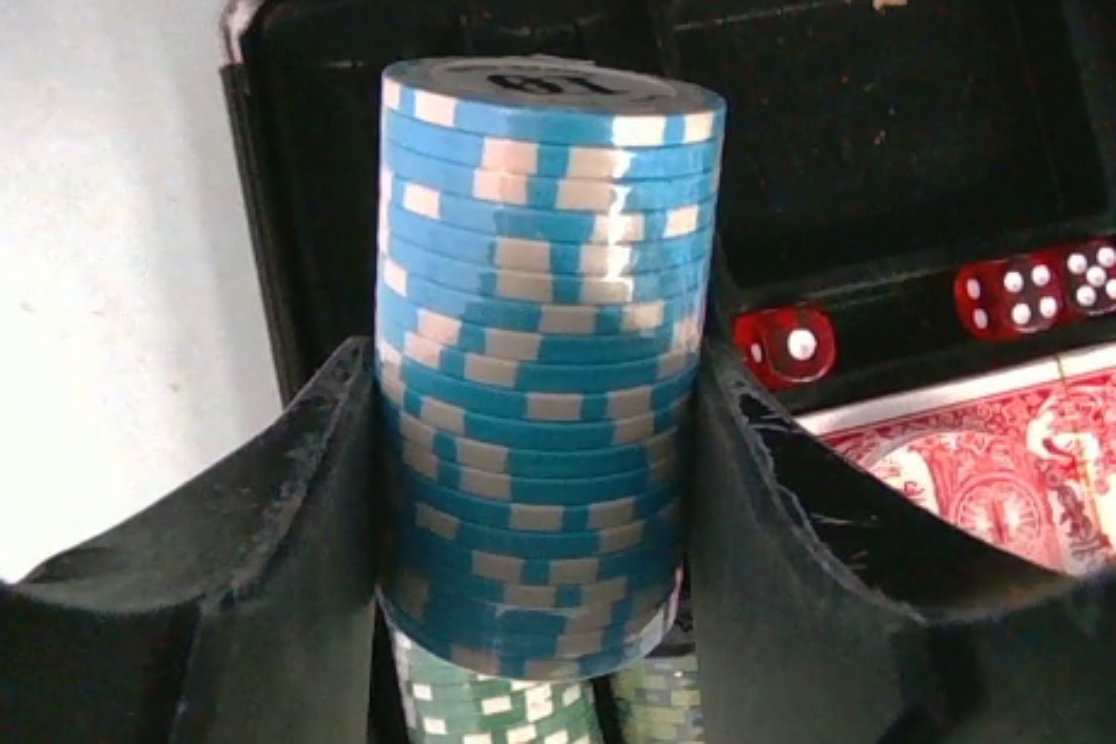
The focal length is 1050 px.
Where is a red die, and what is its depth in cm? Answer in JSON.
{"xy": [781, 334], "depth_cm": 23.5}
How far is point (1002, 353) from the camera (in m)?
0.245
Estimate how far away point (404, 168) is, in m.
0.113
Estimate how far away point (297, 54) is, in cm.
23.0
